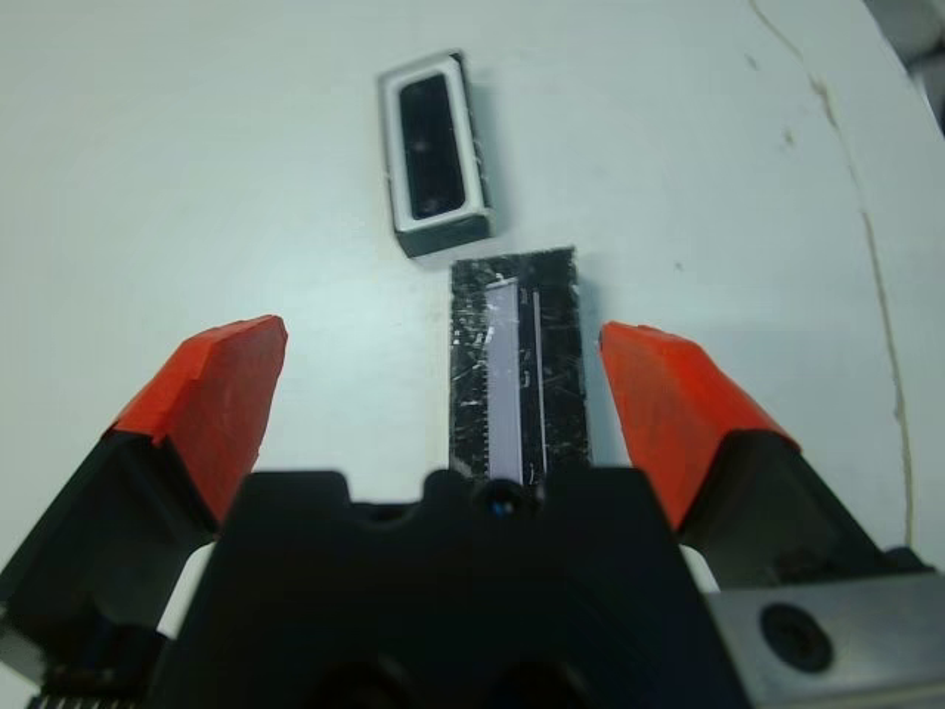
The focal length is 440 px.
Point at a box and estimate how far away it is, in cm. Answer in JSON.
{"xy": [431, 148], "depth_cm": 21.9}
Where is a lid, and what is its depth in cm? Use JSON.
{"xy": [516, 364], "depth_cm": 18.1}
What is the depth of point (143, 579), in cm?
7.3
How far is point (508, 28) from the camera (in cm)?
25.4
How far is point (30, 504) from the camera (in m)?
0.275
